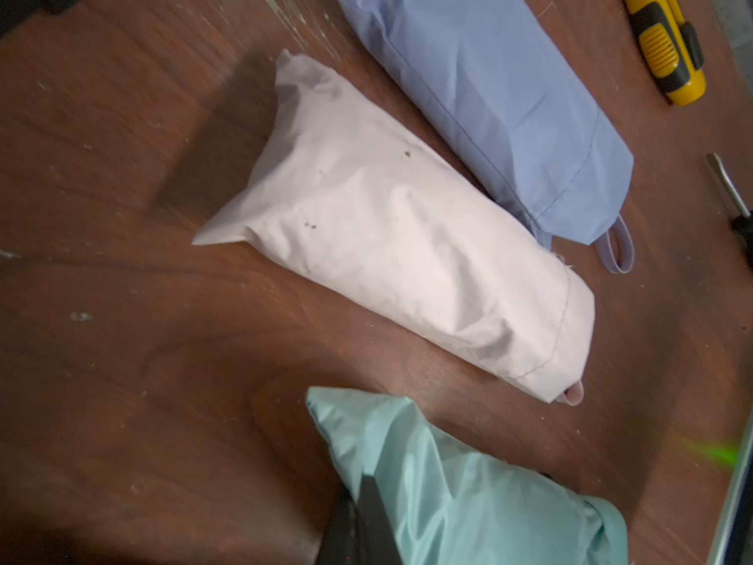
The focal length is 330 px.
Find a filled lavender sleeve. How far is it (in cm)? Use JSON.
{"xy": [506, 100], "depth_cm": 15.1}
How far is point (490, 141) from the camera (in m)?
0.16
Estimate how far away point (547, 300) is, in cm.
15.3
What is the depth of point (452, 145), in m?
0.17
